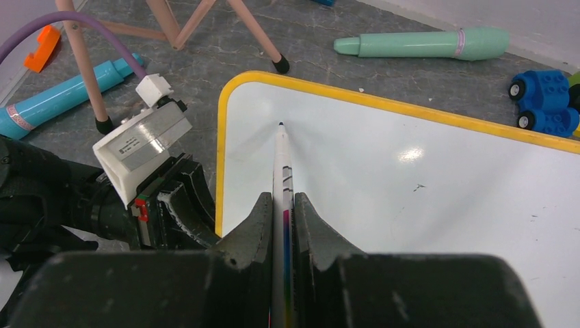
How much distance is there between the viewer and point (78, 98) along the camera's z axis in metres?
0.402

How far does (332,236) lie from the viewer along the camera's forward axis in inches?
3.54

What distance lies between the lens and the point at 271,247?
0.332 feet

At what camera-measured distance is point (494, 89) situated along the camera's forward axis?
0.419m

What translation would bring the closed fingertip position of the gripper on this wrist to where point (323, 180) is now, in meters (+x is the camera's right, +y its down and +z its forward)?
(0.025, -0.006, 0.054)

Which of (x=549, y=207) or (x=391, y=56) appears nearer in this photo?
(x=549, y=207)

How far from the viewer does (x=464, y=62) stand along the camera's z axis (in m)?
0.431

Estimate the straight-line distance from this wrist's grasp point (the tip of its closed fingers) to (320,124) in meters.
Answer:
0.058

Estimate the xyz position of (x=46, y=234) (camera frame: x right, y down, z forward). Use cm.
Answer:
(-19.2, 5.5, 23.2)

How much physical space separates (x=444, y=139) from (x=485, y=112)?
0.307 m

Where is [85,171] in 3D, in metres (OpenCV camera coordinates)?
(-0.168, 0.005, 0.242)

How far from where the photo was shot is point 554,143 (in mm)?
159

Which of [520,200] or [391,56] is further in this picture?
[391,56]

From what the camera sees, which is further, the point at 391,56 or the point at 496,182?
the point at 391,56

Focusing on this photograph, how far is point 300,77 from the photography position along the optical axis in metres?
0.428

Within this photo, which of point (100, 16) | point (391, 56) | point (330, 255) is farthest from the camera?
point (100, 16)

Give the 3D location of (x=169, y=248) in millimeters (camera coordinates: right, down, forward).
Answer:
(-97, 68, 242)

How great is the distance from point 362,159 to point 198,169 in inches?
5.35

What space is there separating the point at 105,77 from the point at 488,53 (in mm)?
531

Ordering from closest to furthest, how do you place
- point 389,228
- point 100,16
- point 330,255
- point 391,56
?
point 330,255 < point 389,228 < point 391,56 < point 100,16

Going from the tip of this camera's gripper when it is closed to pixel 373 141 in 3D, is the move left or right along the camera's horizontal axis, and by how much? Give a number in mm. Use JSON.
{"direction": "right", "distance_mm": 54}

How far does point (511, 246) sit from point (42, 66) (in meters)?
0.601

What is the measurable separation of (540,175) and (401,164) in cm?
7.7

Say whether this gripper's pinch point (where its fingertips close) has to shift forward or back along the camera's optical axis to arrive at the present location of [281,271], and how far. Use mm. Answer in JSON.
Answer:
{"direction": "back", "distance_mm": 50}

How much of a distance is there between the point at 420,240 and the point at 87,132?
1.432 feet

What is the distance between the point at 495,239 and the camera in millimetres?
197

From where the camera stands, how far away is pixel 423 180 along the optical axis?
18.7 cm
